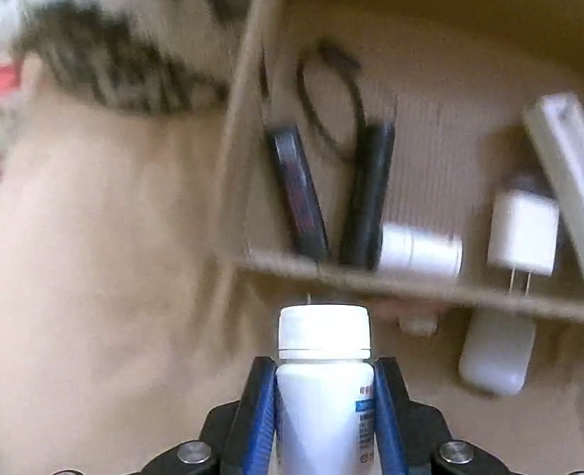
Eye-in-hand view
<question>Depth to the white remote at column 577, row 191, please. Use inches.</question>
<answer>9.0 in</answer>
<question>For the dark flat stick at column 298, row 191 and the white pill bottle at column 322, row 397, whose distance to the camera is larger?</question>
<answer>The dark flat stick</answer>
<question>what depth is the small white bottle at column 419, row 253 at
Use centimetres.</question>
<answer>24.0 cm</answer>
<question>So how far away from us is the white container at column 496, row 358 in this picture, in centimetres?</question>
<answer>22.3 cm</answer>
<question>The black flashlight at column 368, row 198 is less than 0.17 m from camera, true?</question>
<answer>No</answer>
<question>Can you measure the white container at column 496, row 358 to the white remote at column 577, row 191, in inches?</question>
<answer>4.5 in</answer>
